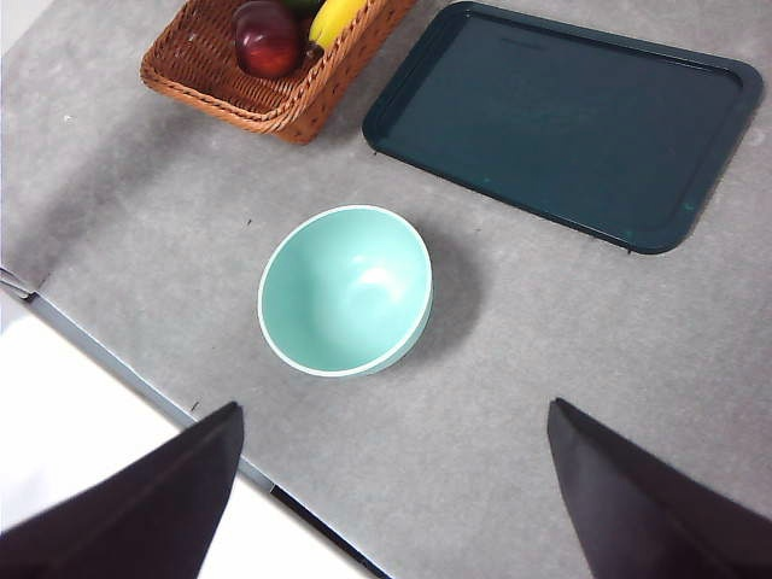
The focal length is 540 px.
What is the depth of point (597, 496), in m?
0.098
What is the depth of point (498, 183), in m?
0.404
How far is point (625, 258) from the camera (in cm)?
35.9
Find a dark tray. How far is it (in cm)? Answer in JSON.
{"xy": [567, 115], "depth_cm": 41.2}
